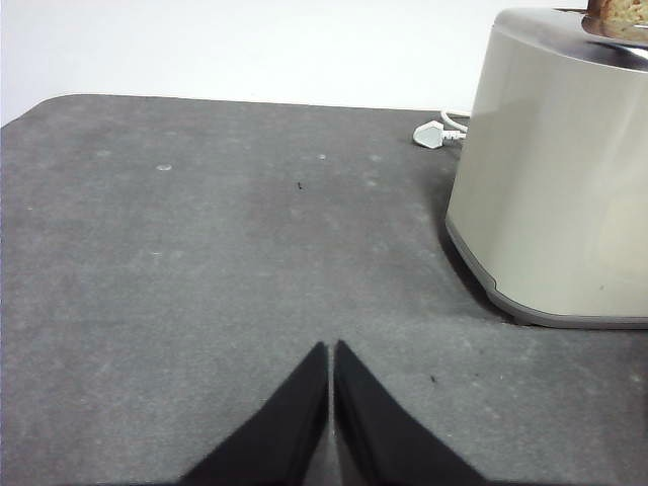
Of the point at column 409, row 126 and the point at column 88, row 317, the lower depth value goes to the point at column 88, row 317.
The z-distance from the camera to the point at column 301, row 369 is 10 cm.
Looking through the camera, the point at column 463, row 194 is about 36 cm away.
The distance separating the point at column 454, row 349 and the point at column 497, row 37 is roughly 20 cm.
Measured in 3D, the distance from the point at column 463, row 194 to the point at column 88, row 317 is 28 cm.
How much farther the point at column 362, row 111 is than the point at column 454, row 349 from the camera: 41 cm.
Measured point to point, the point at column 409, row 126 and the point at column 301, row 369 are 61 cm apart.
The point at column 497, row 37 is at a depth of 30 cm.
